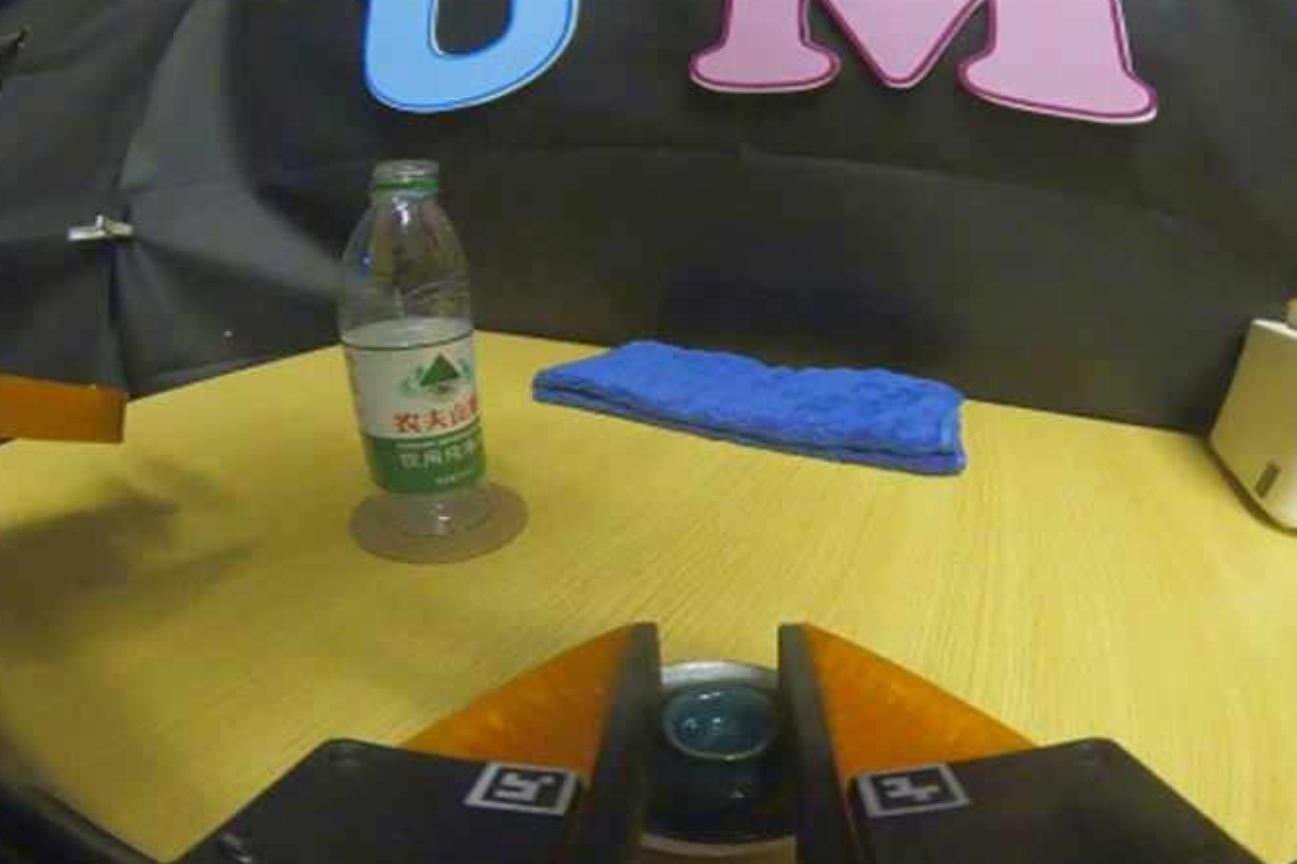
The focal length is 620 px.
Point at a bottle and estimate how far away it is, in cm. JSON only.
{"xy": [402, 272], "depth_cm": 23.5}
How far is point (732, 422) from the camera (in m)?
0.442
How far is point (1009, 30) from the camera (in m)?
0.370
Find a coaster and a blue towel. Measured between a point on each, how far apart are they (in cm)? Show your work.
Coaster: at (394, 545), depth ≈ 27.3 cm
Blue towel: at (870, 418), depth ≈ 44.2 cm
Offset in the image plane ≈ 27.8 cm
Depth offset = 44.2 - 27.3 = 16.9 cm
Total distance = sqrt(offset in the image plane^2 + depth offset^2) = sqrt(27.8^2 + 16.9^2) = 32.5 cm
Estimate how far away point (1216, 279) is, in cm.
40.8
